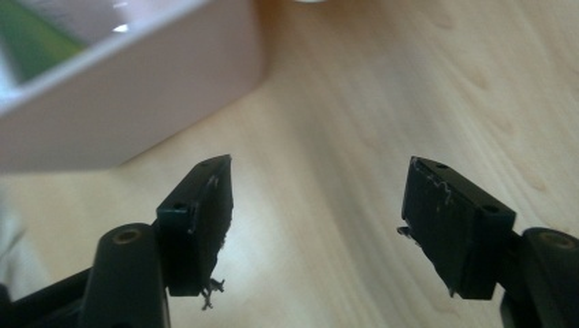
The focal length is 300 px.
Query: Is the separation between point (564, 108) and the camera under 300 mm? (yes/no)
Result: Yes
Query: Camera-to-point (261, 127) range?
Result: ~217 mm
Query: Between point (261, 127) and point (564, 108), what's the distance?
Result: ~220 mm
Query: Give the depth of point (43, 182) relative to the camera.
Result: ~220 mm
Query: I want to know how far point (365, 49) is from the camera.
Result: ~217 mm
Query: how far point (496, 66) from point (43, 182)
Result: ~346 mm
